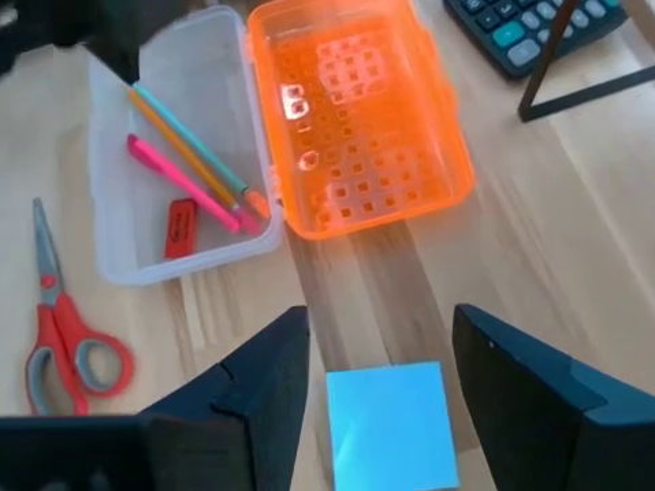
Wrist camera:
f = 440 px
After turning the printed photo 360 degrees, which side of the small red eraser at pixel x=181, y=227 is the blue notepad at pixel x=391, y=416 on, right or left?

right

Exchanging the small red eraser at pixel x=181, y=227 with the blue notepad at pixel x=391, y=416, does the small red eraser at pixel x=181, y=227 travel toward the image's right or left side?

right

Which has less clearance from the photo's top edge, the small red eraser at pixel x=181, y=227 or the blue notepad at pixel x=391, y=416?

the small red eraser

